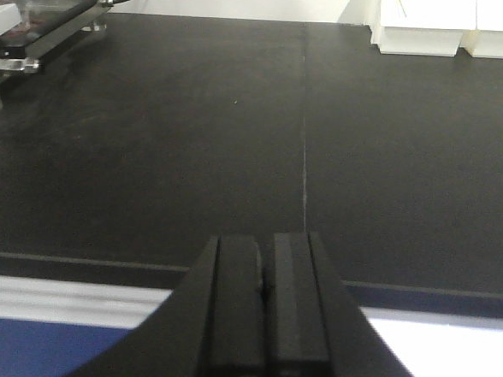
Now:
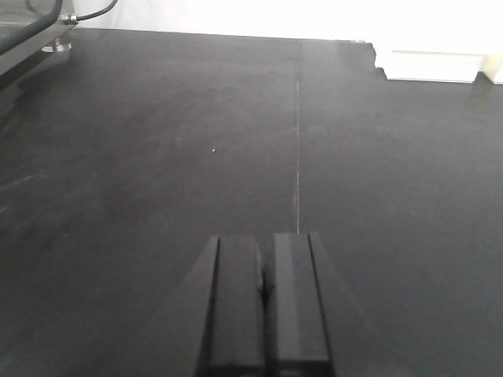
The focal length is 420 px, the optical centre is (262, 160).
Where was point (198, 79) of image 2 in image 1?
[218, 52]
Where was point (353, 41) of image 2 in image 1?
[353, 24]
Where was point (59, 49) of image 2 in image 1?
[96, 28]
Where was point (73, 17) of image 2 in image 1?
[109, 0]
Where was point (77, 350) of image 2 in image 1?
[150, 214]
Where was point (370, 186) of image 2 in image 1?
[362, 126]
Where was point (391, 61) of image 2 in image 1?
[384, 38]
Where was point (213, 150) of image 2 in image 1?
[235, 101]
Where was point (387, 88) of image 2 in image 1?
[380, 60]
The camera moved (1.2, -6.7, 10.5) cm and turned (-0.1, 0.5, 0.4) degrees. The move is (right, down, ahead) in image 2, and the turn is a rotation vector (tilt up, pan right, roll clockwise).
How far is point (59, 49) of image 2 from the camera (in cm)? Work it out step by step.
In image 1: (96, 28)
Lens distortion: small
With the camera's turn undone = (96, 28) rotated by (0.1, -0.5, -0.4) degrees = (91, 28)
Shift in x = 91 - 59 = 32 px
Pixels from centre = 91 - 262 = -171 px
Depth = (focal length * move right - pixels from centre * move ahead) / shift = (420 * 1.2 - (-171) * 10.5) / 32 = (504 - (-1795.5)) / 32 = 2299.5 / 32 = 71.9 cm
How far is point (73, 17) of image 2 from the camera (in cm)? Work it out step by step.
In image 1: (109, 0)
Lens distortion: small
With the camera's turn undone = (109, 0) rotated by (0.1, -0.5, -0.4) degrees = (104, 0)
Shift in x = 104 - 73 = 31 px
Pixels from centre = 104 - 262 = -158 px
Depth = (focal length * move right - pixels from centre * move ahead) / shift = (420 * 1.2 - (-158) * 10.5) / 31 = (504 - (-1659)) / 31 = 2163 / 31 = 69.8 cm
